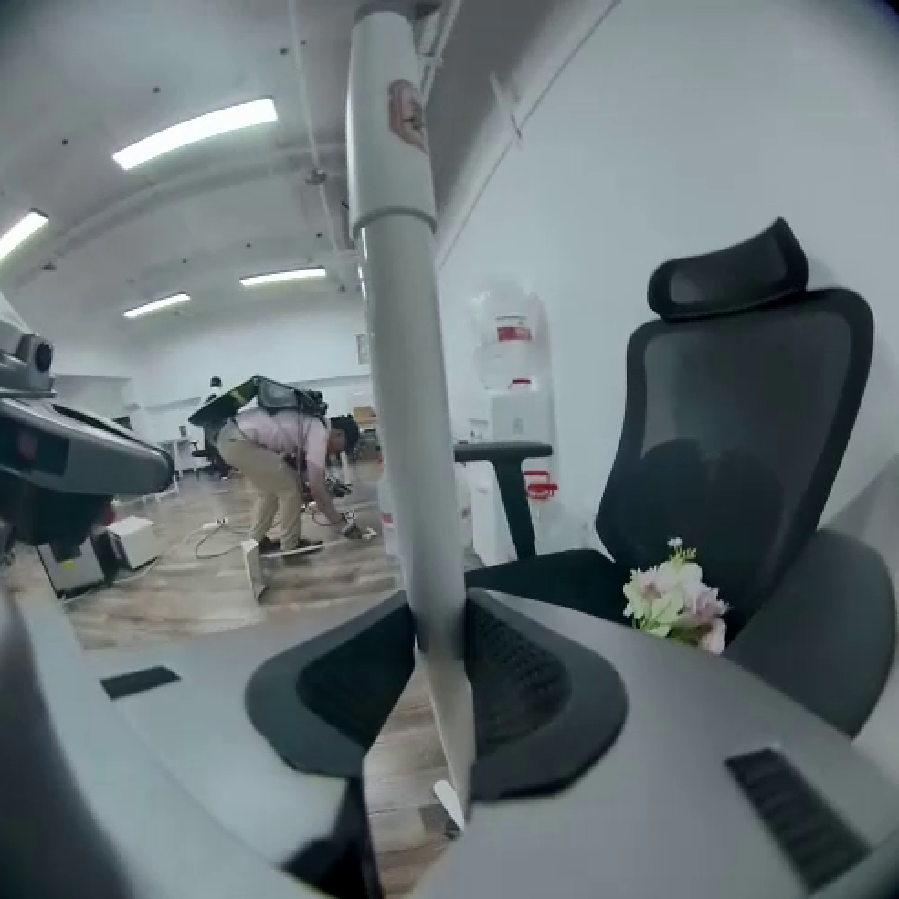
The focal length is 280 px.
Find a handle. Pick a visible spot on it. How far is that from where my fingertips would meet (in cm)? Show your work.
Where the fingertips would meet: pixel (427, 589), depth ≈ 10.7 cm
Handle: pixel (402, 366), depth ≈ 7.0 cm
Forward = object depth − fingertip depth = 7.0 − 10.7 = -3.7 cm
Right of the fingertips ≈ -0.4 cm
Down from the fingertips ≈ -7.7 cm
Straight-line distance = √(forward² + right² + down²) = √((-3.7)² + (-0.4)² + (-7.7)²) = 8.6 cm
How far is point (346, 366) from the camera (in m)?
4.71
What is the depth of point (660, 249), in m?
0.51
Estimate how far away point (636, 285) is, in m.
0.62
